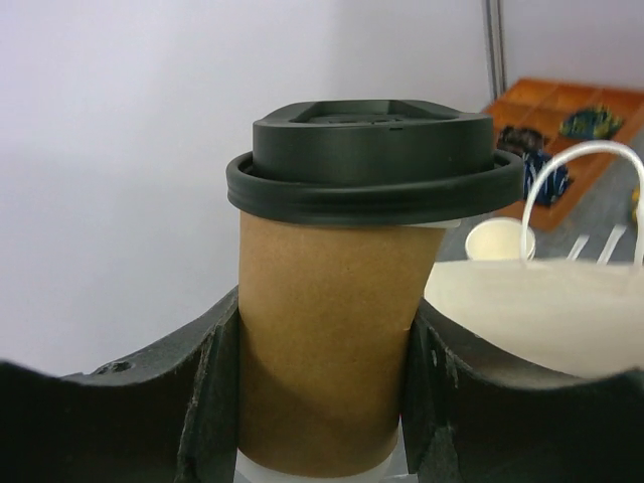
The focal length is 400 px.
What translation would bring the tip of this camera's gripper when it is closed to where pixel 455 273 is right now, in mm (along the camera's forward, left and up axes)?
(194, -113, -8)

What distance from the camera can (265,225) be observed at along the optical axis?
96mm

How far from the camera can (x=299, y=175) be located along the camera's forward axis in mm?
89

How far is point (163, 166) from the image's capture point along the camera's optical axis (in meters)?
0.564

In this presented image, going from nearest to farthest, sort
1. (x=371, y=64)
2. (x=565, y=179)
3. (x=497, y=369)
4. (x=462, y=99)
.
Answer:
1. (x=497, y=369)
2. (x=565, y=179)
3. (x=371, y=64)
4. (x=462, y=99)

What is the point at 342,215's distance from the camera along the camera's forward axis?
85mm

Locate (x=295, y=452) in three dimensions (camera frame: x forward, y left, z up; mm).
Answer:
(107, 9, -57)

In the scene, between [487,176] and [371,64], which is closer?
[487,176]

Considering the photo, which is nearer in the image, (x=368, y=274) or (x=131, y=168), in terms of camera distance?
(x=368, y=274)

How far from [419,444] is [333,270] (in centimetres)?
5.4

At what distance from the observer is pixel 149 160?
1.804 feet

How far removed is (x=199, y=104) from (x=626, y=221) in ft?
2.193

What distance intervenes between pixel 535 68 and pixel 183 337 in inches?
38.76

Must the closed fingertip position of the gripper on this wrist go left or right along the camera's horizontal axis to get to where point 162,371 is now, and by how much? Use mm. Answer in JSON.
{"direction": "left", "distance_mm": 28}

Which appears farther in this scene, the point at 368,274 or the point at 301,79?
the point at 301,79

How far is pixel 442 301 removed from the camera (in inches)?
13.44

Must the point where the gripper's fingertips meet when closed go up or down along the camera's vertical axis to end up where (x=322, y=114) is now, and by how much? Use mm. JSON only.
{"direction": "up", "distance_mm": 60}

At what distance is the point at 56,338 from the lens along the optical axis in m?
0.566

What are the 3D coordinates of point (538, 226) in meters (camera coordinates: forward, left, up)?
(0.650, -0.350, 0.026)

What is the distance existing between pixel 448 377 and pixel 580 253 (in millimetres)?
635

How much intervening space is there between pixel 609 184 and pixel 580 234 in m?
0.123

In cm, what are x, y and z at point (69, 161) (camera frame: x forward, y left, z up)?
(49.3, 32.5, 10.3)

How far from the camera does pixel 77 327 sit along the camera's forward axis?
1.897 ft

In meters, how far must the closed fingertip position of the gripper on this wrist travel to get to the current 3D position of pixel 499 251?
0.451

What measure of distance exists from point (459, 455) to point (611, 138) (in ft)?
2.566

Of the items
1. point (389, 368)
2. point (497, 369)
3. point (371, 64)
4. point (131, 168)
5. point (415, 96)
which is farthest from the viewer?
point (415, 96)

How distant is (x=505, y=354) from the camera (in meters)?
0.084
